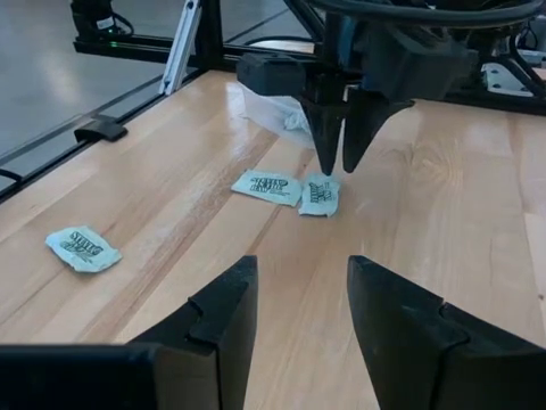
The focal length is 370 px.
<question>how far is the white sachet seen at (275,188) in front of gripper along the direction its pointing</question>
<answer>219 millimetres.</answer>
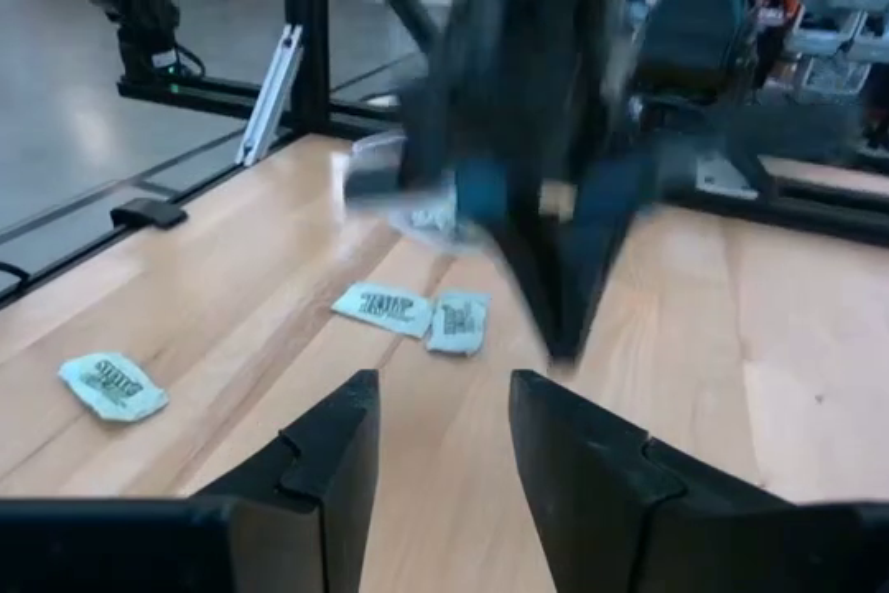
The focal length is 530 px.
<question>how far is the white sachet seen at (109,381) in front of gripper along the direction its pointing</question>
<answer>142 millimetres.</answer>
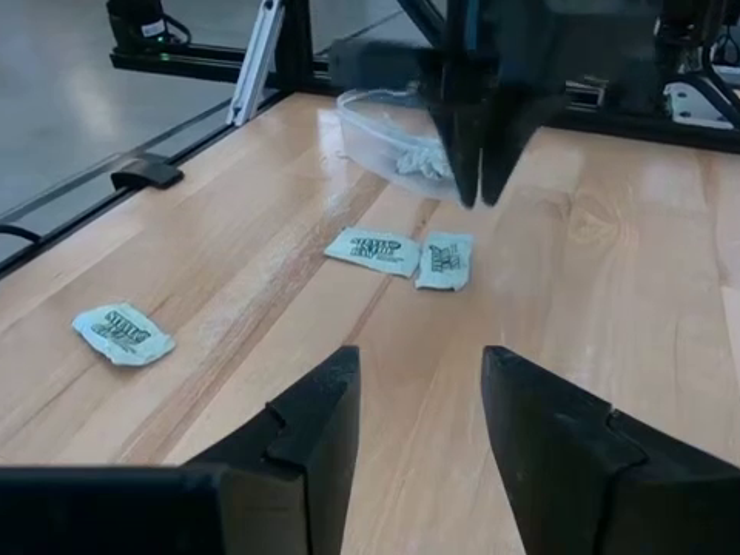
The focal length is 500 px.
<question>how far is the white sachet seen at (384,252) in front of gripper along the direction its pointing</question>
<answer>220 millimetres.</answer>
